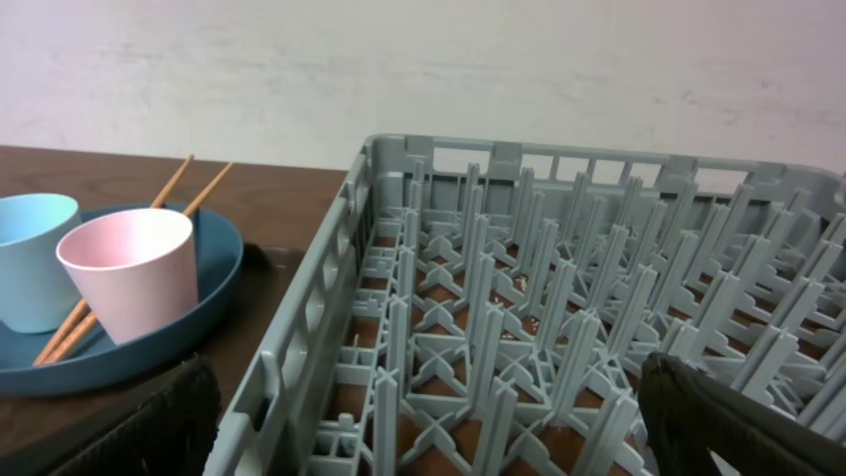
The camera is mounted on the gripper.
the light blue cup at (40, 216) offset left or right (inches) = 11 to the left
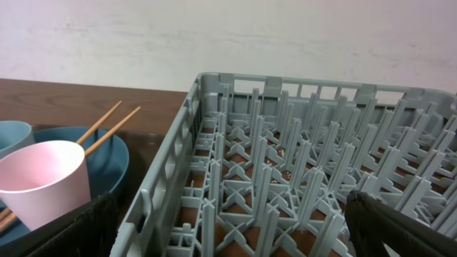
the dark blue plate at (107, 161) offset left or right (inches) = 7 to the left
